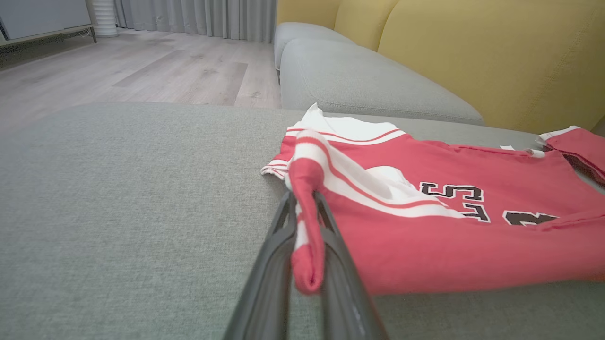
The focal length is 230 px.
checking depth order, the surface at (x=177, y=44) or the surface at (x=96, y=253) nearer the camera? Return JSON.

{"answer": "surface at (x=96, y=253)"}

Now find how far the surface at (x=160, y=88) is from the surface at (x=97, y=17). I need it in cm. A rough figure will do. Return JSON.

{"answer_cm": 179}

So how far is the surface at (x=456, y=319) from the surface at (x=177, y=44)? I need it in cm. A rough figure will do. Return JSON.

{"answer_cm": 309}

Is the surface at (x=97, y=17) set back farther from the camera than the surface at (x=350, y=272)? Return JSON.

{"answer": true}

How far back from the lens is the surface at (x=456, y=319)? I need it in cm. A rough figure will do. Return JSON.

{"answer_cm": 14}

Which one is farther, camera-wise: the surface at (x=195, y=268) or the surface at (x=160, y=88)? Return JSON.

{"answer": "surface at (x=160, y=88)"}

